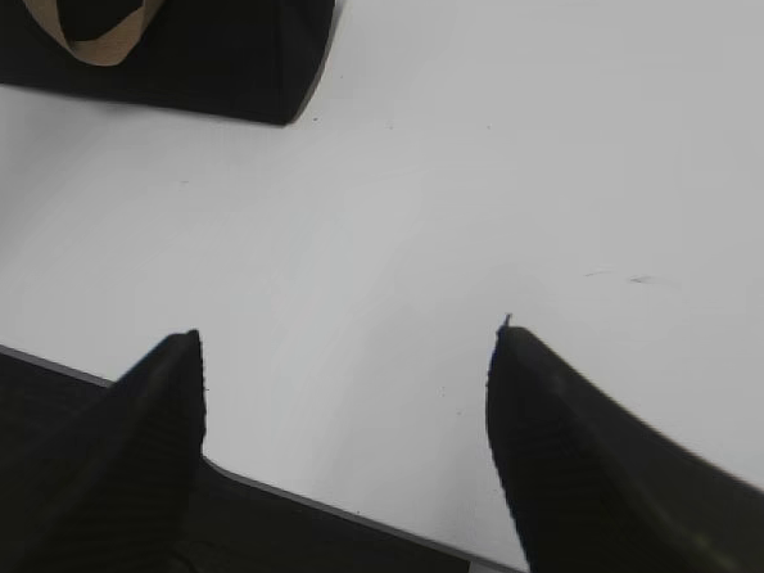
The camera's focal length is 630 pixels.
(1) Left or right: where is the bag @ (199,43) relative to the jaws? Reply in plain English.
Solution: The bag @ (199,43)? left.
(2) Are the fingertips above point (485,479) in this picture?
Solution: Yes.
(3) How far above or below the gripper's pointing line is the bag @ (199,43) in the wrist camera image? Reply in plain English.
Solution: A correction of 2.6 centimetres up.
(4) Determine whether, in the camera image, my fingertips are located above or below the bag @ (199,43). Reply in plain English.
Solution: In the camera image, the fingertips are below the bag @ (199,43).
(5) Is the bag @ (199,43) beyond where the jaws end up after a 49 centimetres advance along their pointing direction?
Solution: No
